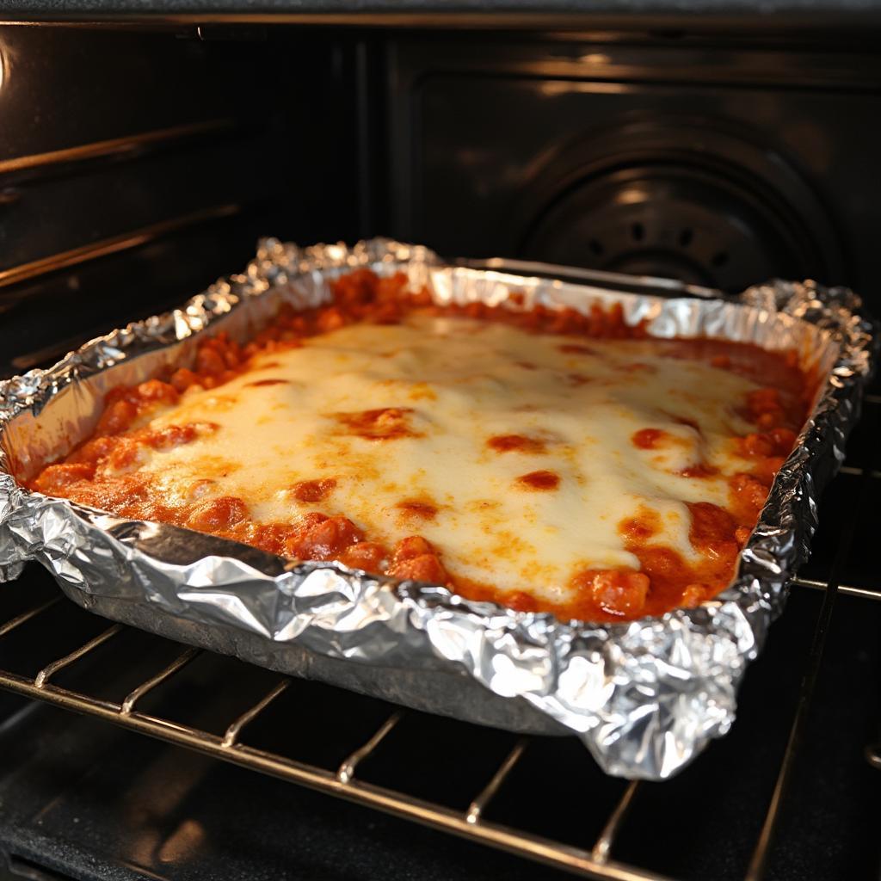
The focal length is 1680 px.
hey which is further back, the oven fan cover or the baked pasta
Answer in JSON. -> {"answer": "oven fan cover"}
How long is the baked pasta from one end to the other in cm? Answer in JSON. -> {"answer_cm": 34.4}
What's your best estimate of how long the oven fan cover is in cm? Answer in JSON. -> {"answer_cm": 16.5}
